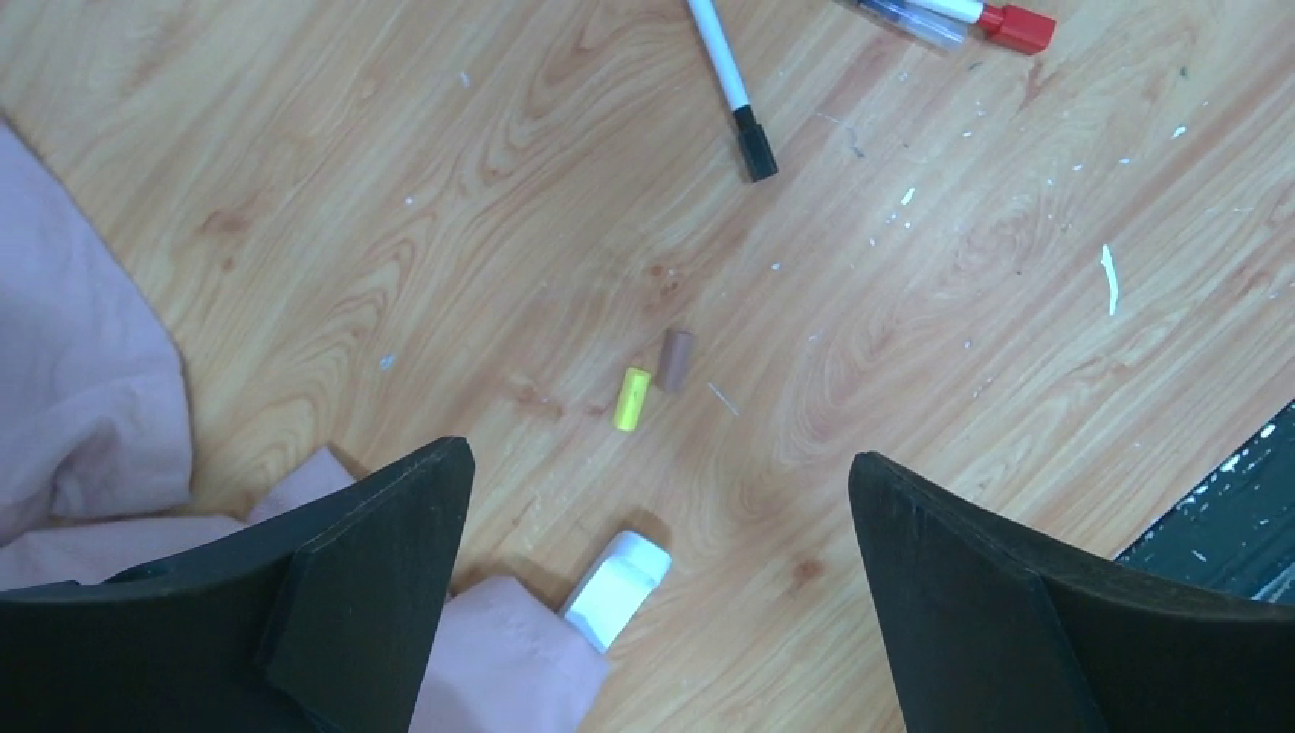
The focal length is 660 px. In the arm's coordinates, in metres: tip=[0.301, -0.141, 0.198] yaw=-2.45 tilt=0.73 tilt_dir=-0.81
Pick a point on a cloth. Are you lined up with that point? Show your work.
Cloth: at (96, 446)
Spot straight below the gripper: (684, 357)
Error right in the image ~ -0.291 m
Error up in the image ~ -0.047 m
Image right, in the arm's axes = (cos(yaw), sin(yaw)) = (cos(-2.45), sin(-2.45)) = (-0.770, -0.638)
Image up, in the arm's axes = (-sin(yaw), cos(yaw)) = (0.638, -0.770)
Move = error right * image right + error up * image up = -0.291 * (-0.770, -0.638) + (-0.047) * (0.638, -0.770) = (0.194, 0.222) m
Goal = tip + move = (0.301, -0.141) + (0.194, 0.222) = (0.495, 0.081) m
Distance to move = sqrt(0.194**2 + 0.222**2) = 0.295 m
Lined up (within 0.02 m)? 0.295 >= 0.02, so no
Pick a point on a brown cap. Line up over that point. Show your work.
Brown cap: at (677, 350)
Spot straight below the gripper: (684, 357)
Error right in the image ~ -0.004 m
Error up in the image ~ 0.003 m
Image right, in the arm's axes = (cos(yaw), sin(yaw)) = (cos(-2.45), sin(-2.45)) = (-0.770, -0.638)
Image up, in the arm's axes = (-sin(yaw), cos(yaw)) = (0.638, -0.770)
Move = error right * image right + error up * image up = -0.004 * (-0.770, -0.638) + 0.003 * (0.638, -0.770) = (0.005, 0.000) m
Goal = tip + move = (0.301, -0.141) + (0.005, 0.000) = (0.306, -0.141) m
Distance to move = sqrt(0.005**2 + 0.000**2) = 0.005 m
Lined up before moving (within 0.02 m)? 0.005 < 0.02, so yes
